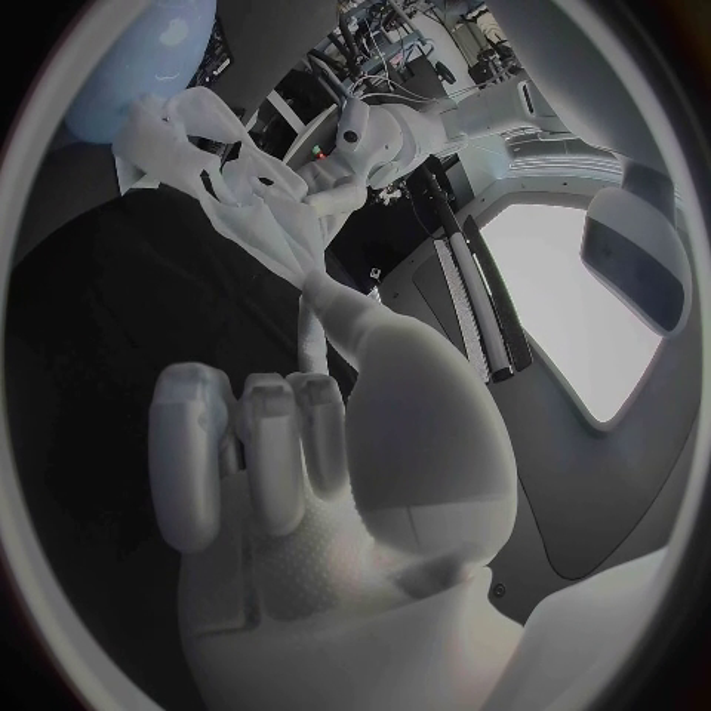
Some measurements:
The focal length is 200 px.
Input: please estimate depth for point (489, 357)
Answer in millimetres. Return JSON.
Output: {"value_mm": 364}
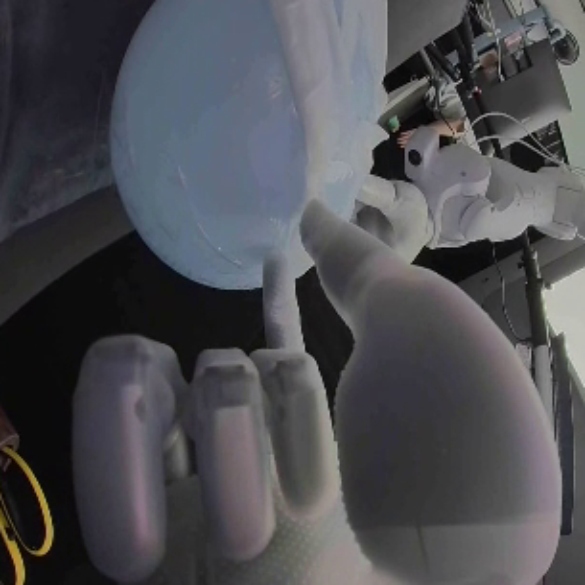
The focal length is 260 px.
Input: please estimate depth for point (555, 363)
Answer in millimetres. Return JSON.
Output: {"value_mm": 374}
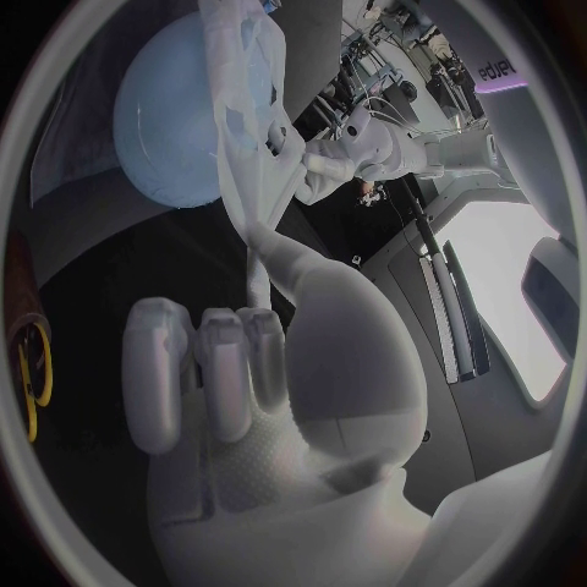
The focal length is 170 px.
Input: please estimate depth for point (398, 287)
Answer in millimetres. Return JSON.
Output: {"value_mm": 1870}
